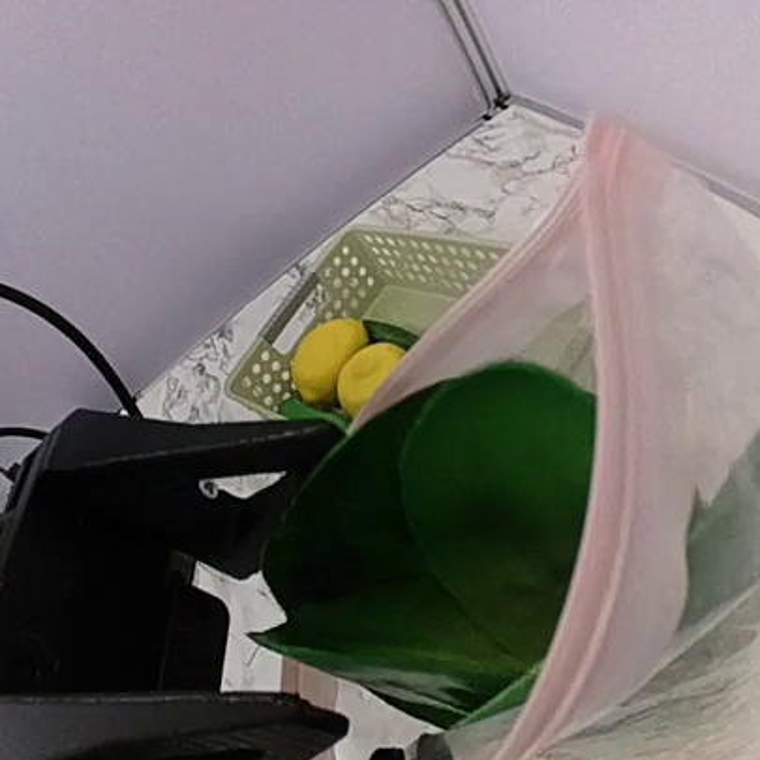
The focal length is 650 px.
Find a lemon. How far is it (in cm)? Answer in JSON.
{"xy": [323, 351], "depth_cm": 57.8}
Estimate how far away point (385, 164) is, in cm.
83.1
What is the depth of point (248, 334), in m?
0.742
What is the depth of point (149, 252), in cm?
75.3
